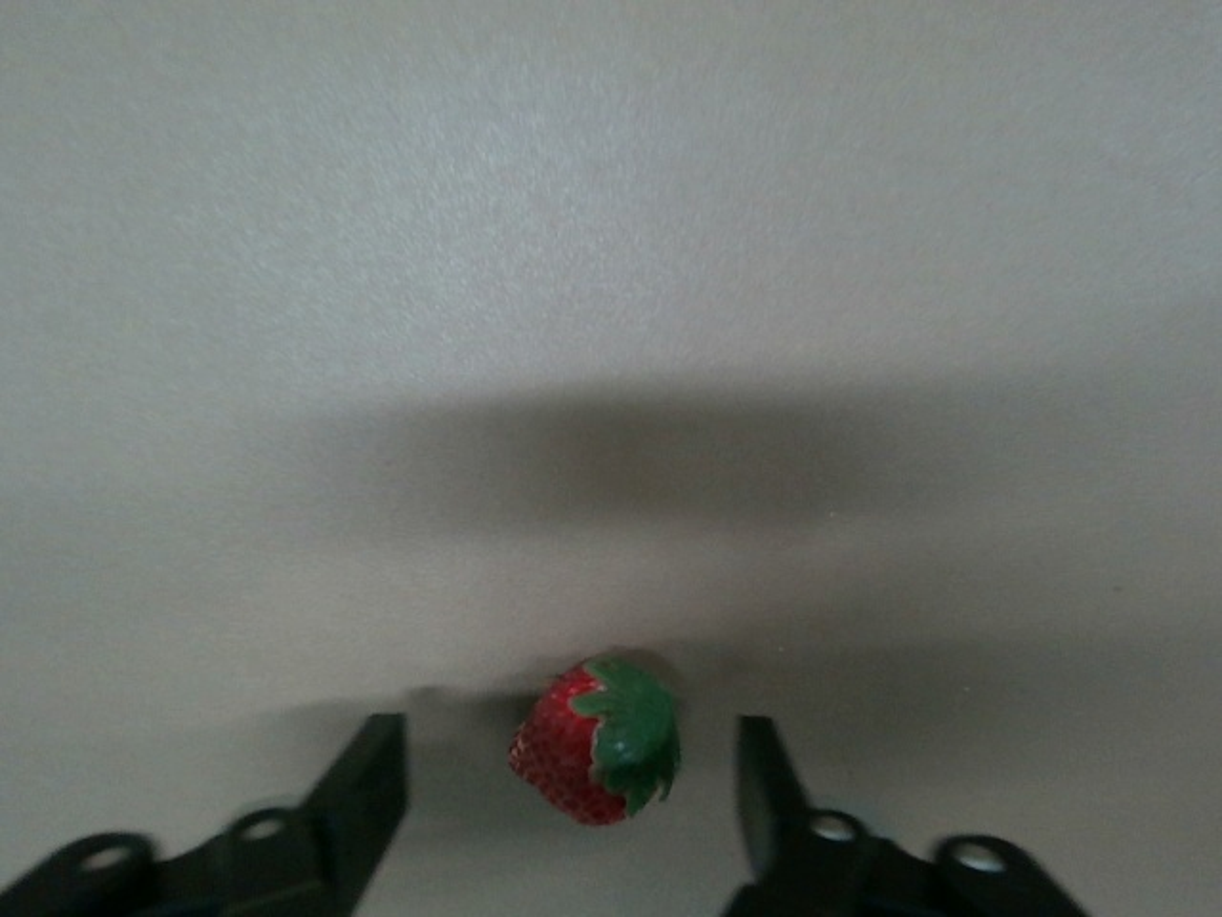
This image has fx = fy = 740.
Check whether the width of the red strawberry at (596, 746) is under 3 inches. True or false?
true
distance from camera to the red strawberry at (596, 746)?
Close to 5.8 inches.
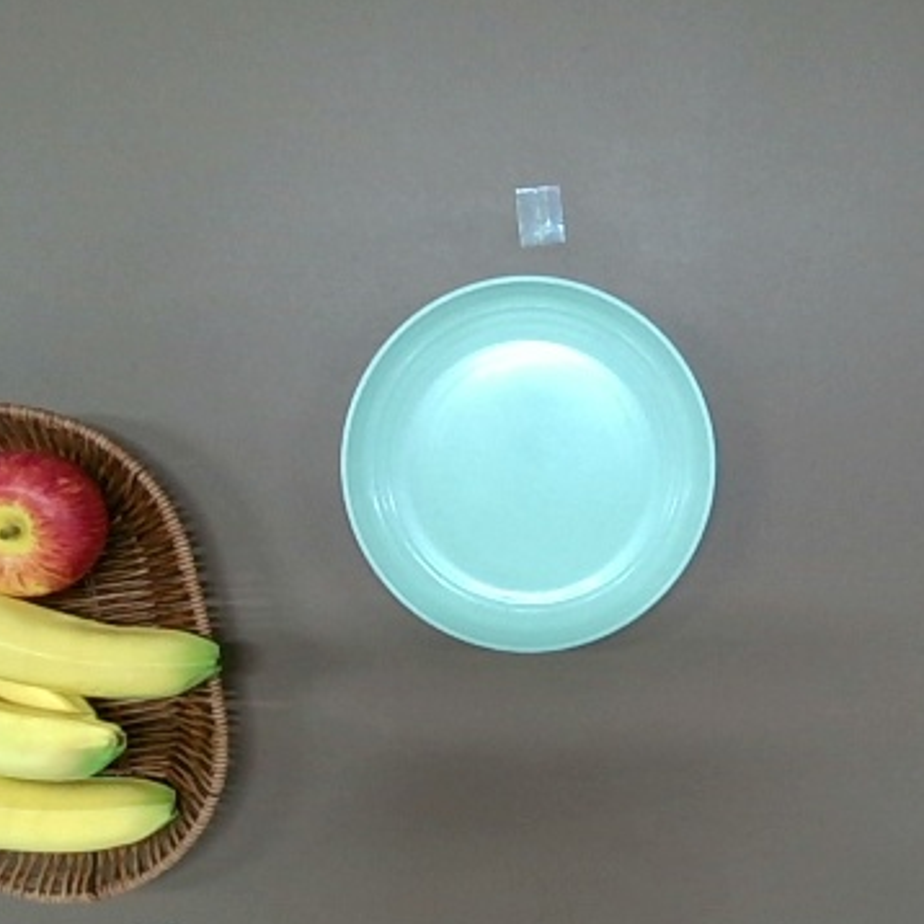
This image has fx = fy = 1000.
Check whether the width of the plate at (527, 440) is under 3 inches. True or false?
false
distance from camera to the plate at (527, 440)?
Close to 21.4 inches.
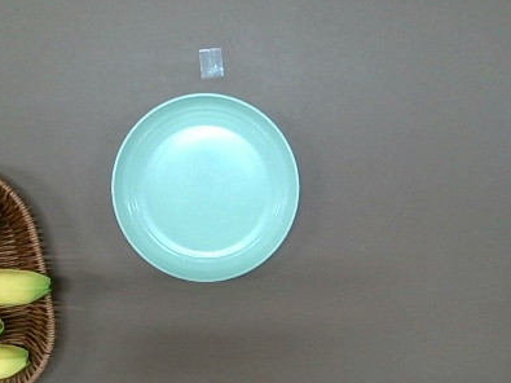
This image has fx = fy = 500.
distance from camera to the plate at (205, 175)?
Close to 21.4 inches.
